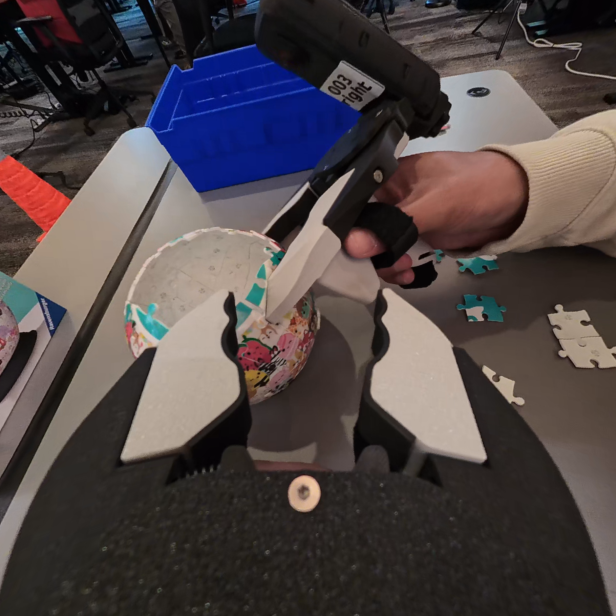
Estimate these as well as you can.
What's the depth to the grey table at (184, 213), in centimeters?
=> Roughly 39.1 centimeters.
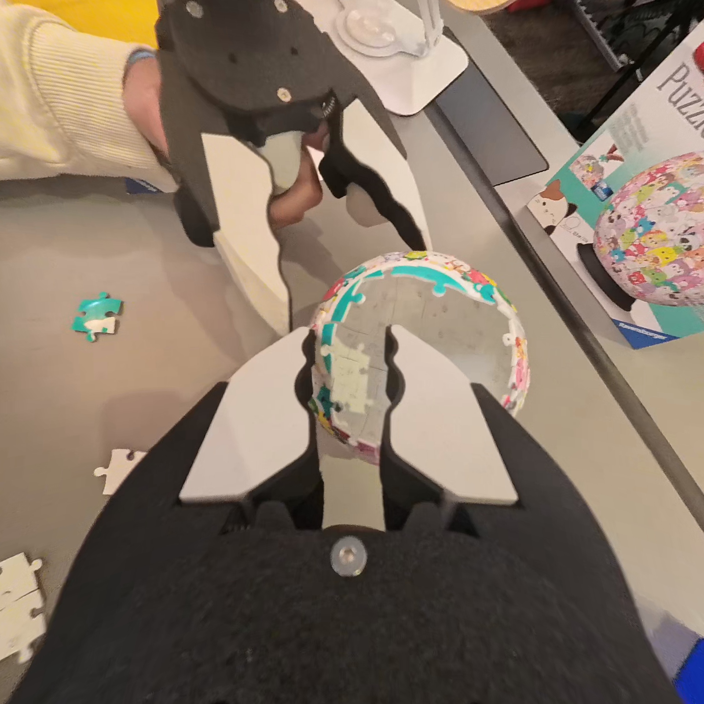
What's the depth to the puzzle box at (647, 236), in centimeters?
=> Roughly 25.4 centimeters.
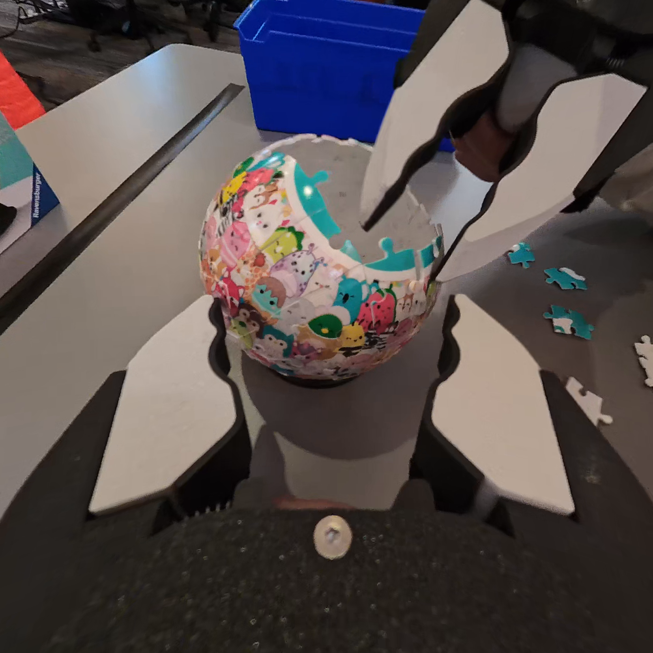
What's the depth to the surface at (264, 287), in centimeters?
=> Roughly 12.2 centimeters.
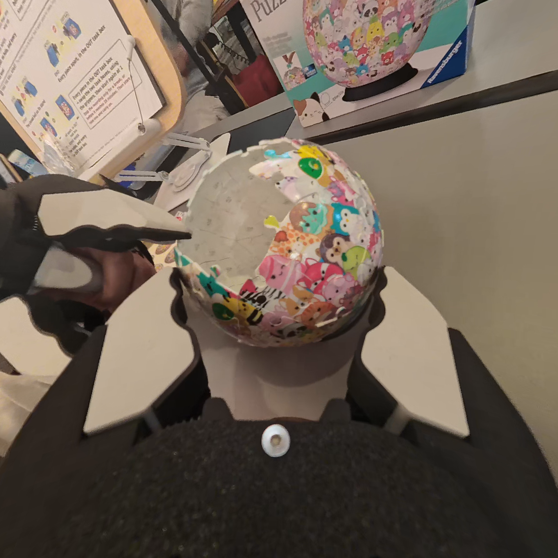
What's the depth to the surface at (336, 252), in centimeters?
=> Roughly 10.1 centimeters.
